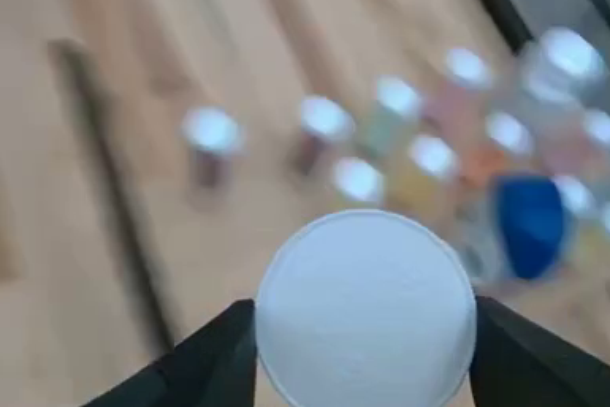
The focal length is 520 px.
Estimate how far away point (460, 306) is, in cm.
10.0
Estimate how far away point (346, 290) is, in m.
0.101
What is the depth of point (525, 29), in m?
0.559
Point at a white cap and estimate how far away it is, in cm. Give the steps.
Location: (366, 320)
Edge pixels: (255, 322), (476, 322)
Apparent span = 476 - 255 = 221 px
Physical span ≈ 4.2 cm
Distance from the camera = focal length * physical span / apparent span = 520 * 4.2 / 221 = 9.9 cm
